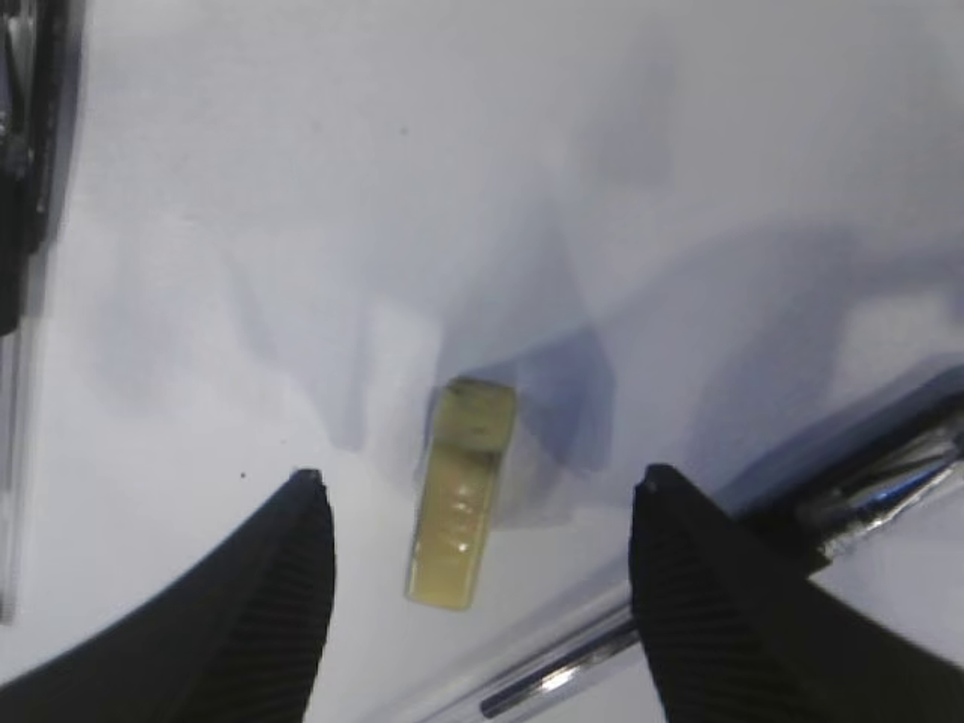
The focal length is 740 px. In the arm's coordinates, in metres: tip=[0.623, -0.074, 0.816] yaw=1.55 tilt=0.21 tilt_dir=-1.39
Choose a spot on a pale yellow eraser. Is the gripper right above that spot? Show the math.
Pale yellow eraser: at (461, 514)
Where the gripper would land: (477, 488)
Gap right in the picture ≈ -0.001 m
Gap up in the picture ≈ -0.001 m
Picture right, in the arm's axes = (cos(yaw), sin(yaw)) = (cos(1.55), sin(1.55)) = (0.021, 1.000)
Picture up, in the arm's axes = (-sin(yaw), cos(yaw)) = (-1.000, 0.021)
Move = gap right × picture right + gap up × picture up = -0.001 × (0.021, 1.000) + (-0.001) × (-1.000, 0.021) = (0.001, -0.001) m
Goal = tip + move = (0.623, -0.074) + (0.001, -0.001) = (0.624, -0.075) m
Length of the move = √(0.001² + (-0.001)²) = 0.001 m
Lined up (within 0.02 m)? 0.001 < 0.02, so yes
